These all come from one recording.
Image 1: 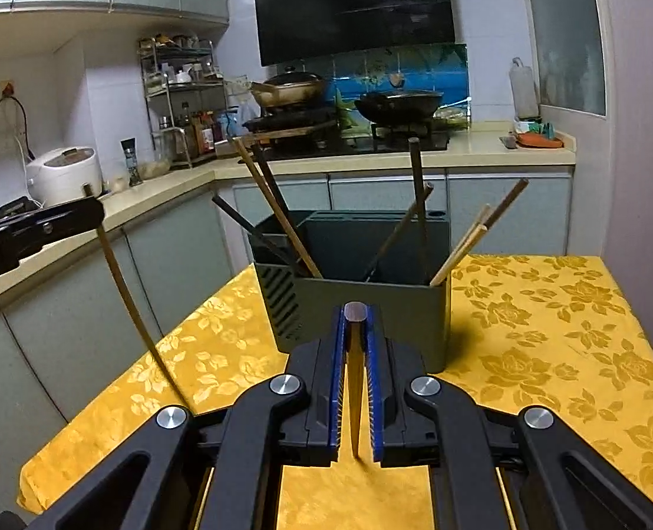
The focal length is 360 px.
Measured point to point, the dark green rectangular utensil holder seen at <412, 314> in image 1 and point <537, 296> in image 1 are 24 cm apart.
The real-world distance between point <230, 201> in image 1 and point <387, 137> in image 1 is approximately 62 cm.
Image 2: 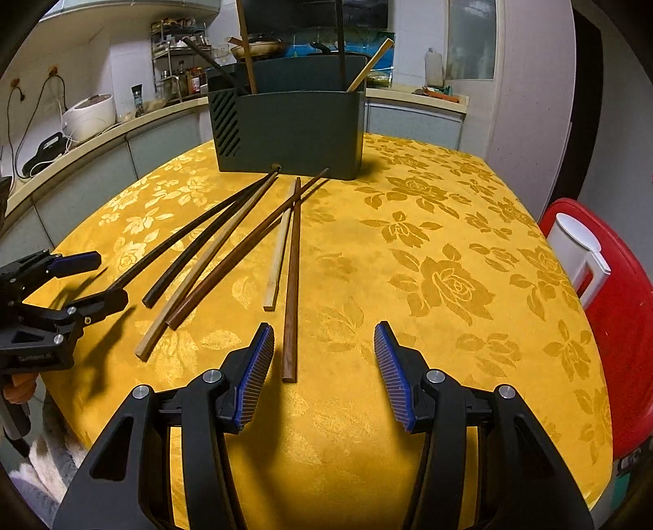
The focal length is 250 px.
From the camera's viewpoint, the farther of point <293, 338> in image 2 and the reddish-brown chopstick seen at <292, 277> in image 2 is the reddish-brown chopstick seen at <292, 277> in image 2.
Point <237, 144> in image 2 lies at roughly 31 cm from the camera.
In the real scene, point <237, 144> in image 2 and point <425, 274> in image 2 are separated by 29 cm, point to point.
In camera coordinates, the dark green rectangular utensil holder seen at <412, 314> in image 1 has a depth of 35 cm.
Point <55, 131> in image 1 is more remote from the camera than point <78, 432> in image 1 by 78 cm.
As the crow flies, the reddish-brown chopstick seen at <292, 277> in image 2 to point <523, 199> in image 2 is 89 cm.
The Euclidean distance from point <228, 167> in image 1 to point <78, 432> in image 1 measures 108 cm.
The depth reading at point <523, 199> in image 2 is 65 cm.
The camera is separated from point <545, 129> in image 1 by 95 cm.
